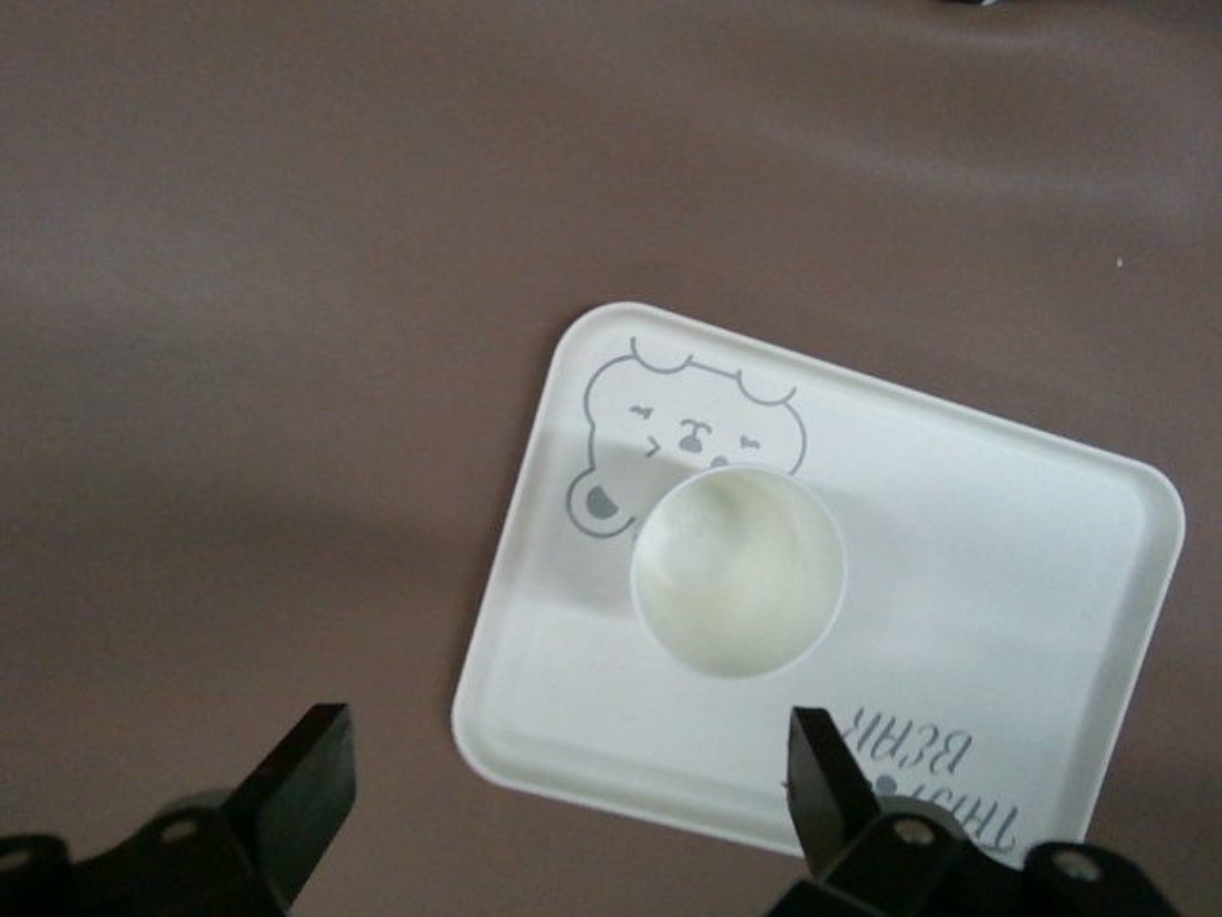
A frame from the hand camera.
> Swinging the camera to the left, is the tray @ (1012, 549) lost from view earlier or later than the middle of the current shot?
earlier
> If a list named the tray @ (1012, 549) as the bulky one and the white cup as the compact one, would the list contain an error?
no
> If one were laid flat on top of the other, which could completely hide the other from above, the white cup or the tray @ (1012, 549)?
the tray
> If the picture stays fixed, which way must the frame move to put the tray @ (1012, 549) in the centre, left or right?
right
